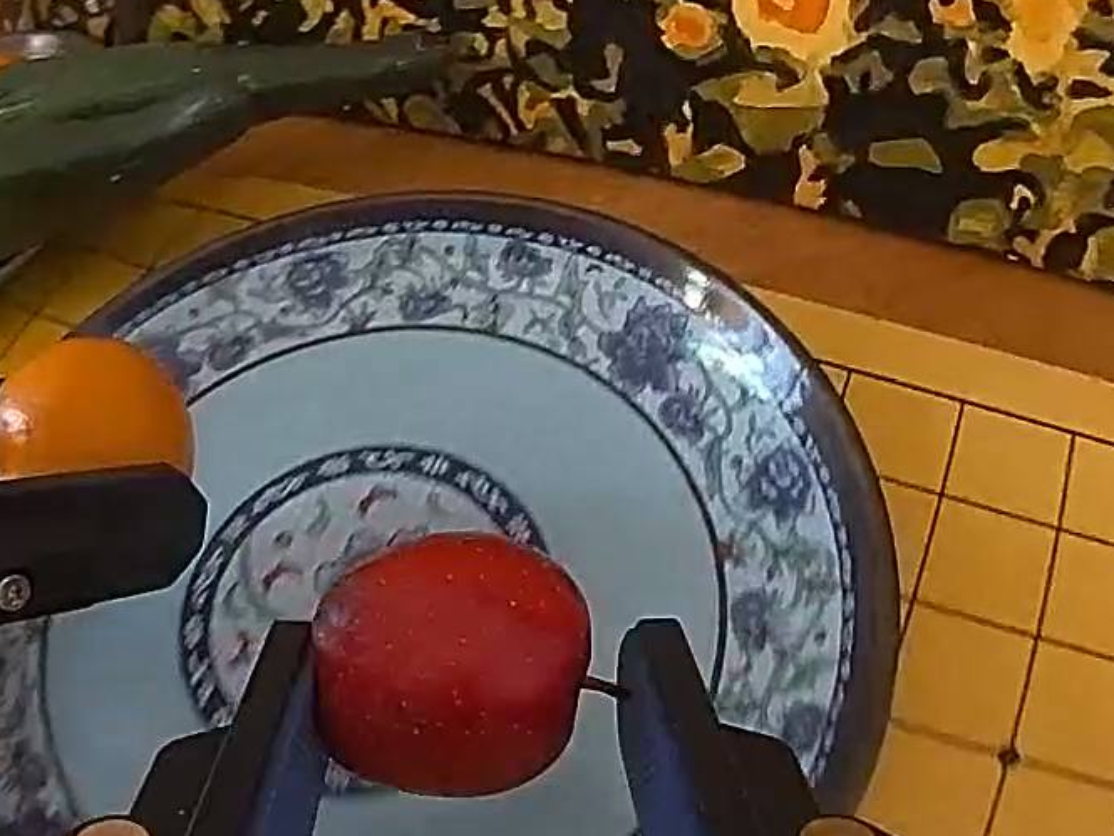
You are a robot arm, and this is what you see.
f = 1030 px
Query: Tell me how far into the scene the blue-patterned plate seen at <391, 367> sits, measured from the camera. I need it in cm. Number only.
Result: 21
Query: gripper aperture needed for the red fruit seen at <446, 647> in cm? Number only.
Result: 3
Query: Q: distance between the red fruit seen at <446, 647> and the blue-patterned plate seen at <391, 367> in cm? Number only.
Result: 11
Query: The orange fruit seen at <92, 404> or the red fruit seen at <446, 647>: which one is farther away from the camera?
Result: orange fruit
